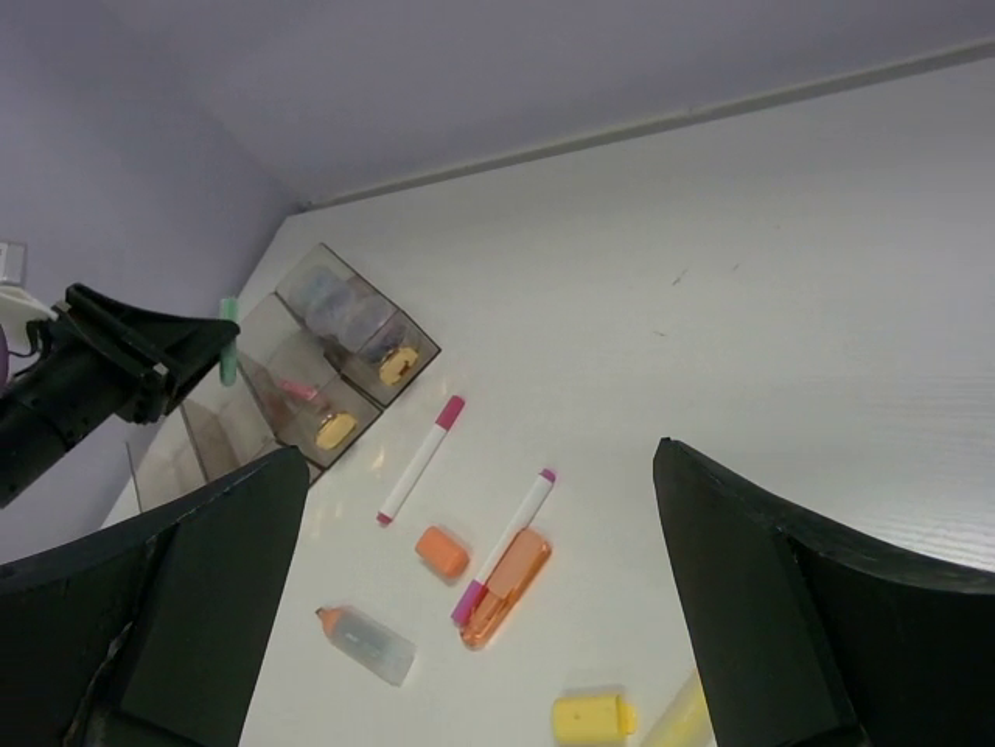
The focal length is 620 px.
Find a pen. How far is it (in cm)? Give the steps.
Location: (540, 489)
Edges: (456, 622), (551, 472)
Size in pixels = sqrt((551 - 456)**2 + (622 - 472)**2) = 178 px
Physical size ~ 12.1 cm
Distance from the camera = focal length * physical size / size in pixels = 620 * 12.1 / 178 = 42.1 cm
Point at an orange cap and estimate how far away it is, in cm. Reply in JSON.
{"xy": [440, 551], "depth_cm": 44.4}
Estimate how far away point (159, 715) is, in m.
0.08
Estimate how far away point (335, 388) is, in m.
0.54
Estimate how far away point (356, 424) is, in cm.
56.3
